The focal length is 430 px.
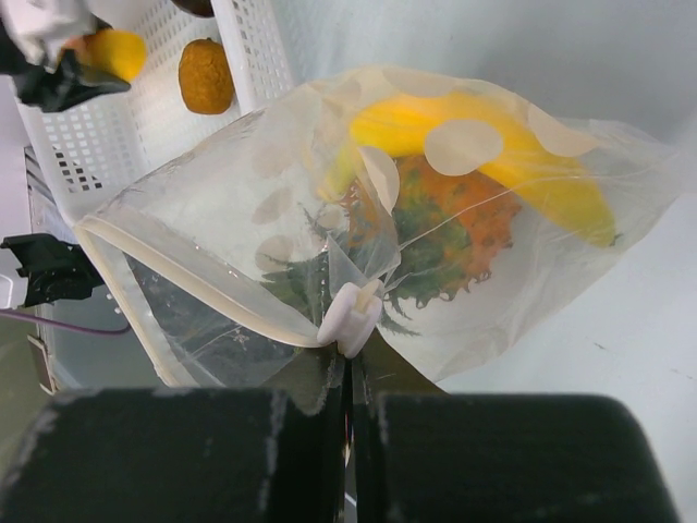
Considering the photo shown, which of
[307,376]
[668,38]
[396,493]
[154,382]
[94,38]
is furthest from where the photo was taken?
[154,382]

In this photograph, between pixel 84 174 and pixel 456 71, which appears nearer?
pixel 456 71

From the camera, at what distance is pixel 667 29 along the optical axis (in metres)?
0.25

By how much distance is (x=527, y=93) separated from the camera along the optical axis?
297mm

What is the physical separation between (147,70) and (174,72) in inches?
1.96

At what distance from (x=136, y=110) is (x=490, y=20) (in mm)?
438

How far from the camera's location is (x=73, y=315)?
0.82 m

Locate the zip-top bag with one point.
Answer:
(219,218)

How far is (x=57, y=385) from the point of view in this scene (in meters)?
0.99

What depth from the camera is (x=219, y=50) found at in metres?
0.40

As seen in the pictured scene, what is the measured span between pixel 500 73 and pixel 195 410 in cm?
32.7

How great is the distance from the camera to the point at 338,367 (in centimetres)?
9.1

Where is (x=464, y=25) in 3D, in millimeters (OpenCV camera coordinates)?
(83, -168, 307)

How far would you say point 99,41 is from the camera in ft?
1.16

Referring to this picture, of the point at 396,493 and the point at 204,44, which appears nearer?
the point at 396,493

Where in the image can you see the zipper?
(93, 231)

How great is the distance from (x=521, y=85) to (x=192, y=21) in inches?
13.42

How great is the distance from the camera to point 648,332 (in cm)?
29.6

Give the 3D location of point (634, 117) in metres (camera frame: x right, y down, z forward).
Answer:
(0.180, -0.089, 0.267)
